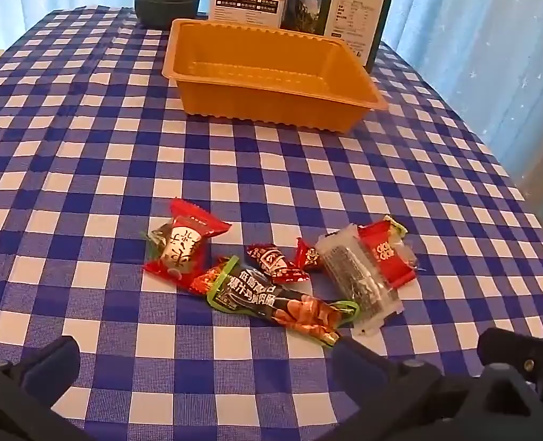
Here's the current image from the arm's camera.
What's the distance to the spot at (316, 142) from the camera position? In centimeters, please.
The spot at (316, 142) is at a depth of 49.4 centimeters.
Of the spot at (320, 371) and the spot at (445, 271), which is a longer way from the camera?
Of the spot at (320, 371) and the spot at (445, 271), the one farther from the camera is the spot at (445, 271).
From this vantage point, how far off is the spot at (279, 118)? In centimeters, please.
By my estimate, the spot at (279, 118) is 48.6 centimeters from the camera.
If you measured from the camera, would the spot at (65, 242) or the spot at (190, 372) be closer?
Weighing the spot at (65, 242) against the spot at (190, 372) for camera distance, the nearer is the spot at (190, 372).
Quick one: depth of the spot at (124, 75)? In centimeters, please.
The spot at (124, 75) appears at a camera distance of 51.5 centimeters.
